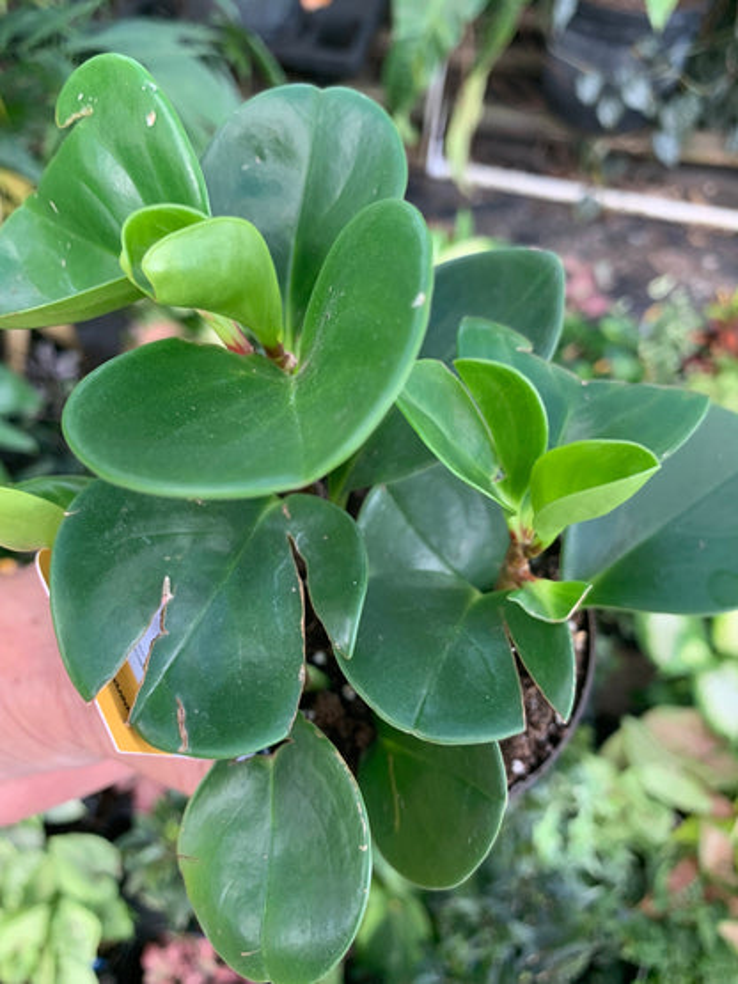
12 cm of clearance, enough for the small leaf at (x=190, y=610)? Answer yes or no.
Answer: yes
